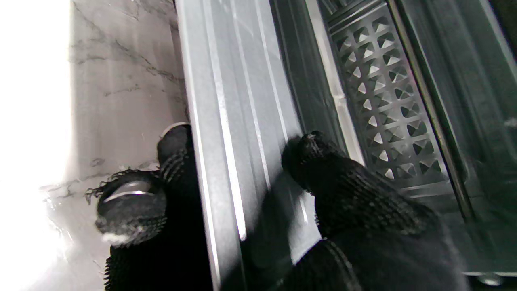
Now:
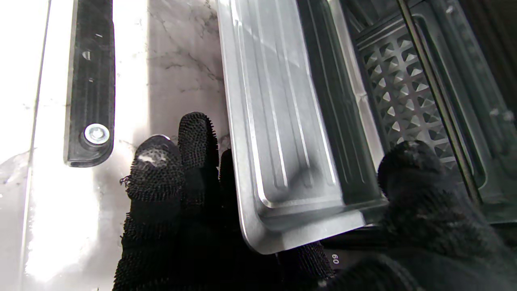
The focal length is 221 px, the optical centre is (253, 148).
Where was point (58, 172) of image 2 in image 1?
out of view
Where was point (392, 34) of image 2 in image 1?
[367, 17]
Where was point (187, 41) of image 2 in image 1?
[113, 23]
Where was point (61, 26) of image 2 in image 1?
out of view
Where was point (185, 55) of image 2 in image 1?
[111, 43]
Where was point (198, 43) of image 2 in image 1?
[129, 26]
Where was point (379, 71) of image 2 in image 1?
[353, 59]
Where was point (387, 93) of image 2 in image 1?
[362, 84]
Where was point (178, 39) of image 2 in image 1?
[99, 21]
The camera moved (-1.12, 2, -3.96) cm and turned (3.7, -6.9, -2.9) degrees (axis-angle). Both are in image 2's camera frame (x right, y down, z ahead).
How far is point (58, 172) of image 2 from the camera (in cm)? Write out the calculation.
In image 1: out of view, so can't triangulate
Estimated depth ≈ 11.7 cm
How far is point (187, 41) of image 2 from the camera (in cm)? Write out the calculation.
In image 1: (113, 23)
Lens distortion: small
Corrected for the turn = (113, 23) rotated by (-3.7, 6.9, 2.9) degrees = (157, 43)
Parallax in x = 157 - 187 = -30 px
Pixels from centre = 157 - 253 = -96 px
Depth = (focal length × move right - pixels from centre × move ahead) / parallax = (221 × (-1.12) - (-96) × (-3.96)) / (-30) = (-247.52 - 380.16) / (-30) = -627.68 / (-30) = 20.9 cm
